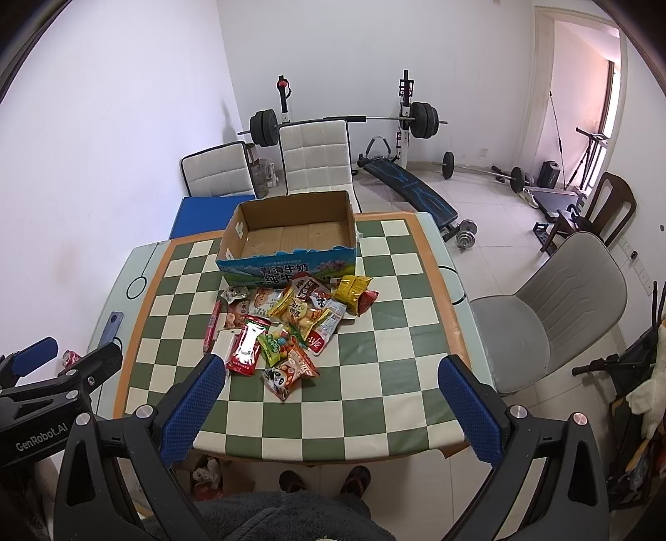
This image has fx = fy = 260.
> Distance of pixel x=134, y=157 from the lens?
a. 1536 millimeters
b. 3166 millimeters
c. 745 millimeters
c
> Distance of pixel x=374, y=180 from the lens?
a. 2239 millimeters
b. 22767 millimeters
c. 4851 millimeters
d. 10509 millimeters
a
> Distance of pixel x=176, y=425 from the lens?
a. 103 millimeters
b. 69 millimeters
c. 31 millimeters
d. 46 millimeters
b
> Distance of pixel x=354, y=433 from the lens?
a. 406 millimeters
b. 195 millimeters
a
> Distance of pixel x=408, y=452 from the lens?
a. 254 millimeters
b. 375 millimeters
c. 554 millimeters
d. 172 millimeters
b
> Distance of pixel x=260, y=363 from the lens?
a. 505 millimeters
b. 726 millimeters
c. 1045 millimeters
a
